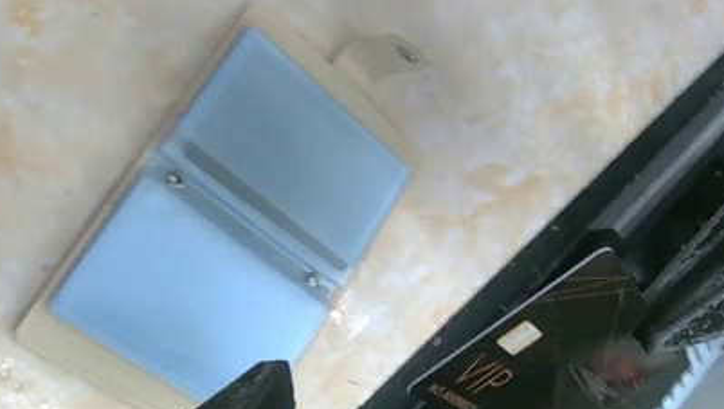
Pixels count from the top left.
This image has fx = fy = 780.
How far from the camera would you say pixel 597,27 is, in millimetres? Digits only.
424
I need to know which is nearer the camera, pixel 460,384 or pixel 132,294.
pixel 460,384
Can you tell how far pixel 687,316 is from the camera, in millimetres? Digits only.
186
If you measured straight from pixel 597,27 to pixel 460,384 with a ruler, what would you get, in millimetres? Digits only.
300
